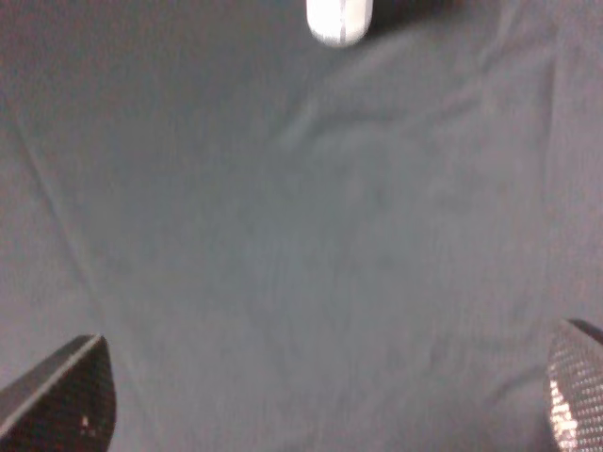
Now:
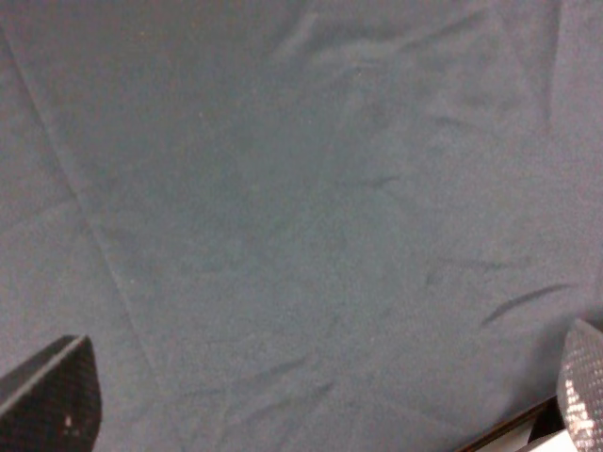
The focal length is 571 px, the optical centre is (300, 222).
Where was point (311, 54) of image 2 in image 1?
[316, 138]
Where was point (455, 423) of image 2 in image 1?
out of view
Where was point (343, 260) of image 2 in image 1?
[351, 340]
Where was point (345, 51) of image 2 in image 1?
[347, 135]
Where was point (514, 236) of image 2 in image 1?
[515, 314]
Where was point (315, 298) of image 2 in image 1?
[325, 378]
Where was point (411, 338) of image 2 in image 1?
[419, 418]
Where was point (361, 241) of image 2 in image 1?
[368, 321]
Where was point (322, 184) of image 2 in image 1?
[330, 264]
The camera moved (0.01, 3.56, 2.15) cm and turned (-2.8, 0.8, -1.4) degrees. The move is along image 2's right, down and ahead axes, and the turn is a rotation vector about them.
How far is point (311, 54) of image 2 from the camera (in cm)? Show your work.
Match in image 1: (316, 138)
Lens distortion: small
Corrected for the turn = (316, 138) rotated by (2.8, -0.8, 1.4) degrees = (311, 110)
Disparity in y = 110 − 54 = 56 px
Pixels from centre = 110 − 222 = -112 px
Depth = (focal length × move down − pixels from centre × move ahead) / disparity = (571 × 3.56 − (-112) × 2.15) / 56 = (2032.76 − (-240.8)) / 56 = 2273.56 / 56 = 40.6 cm
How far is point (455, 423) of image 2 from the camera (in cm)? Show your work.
Match in image 1: out of view, so can't triangulate
Depth by eye ≈ 32.0 cm
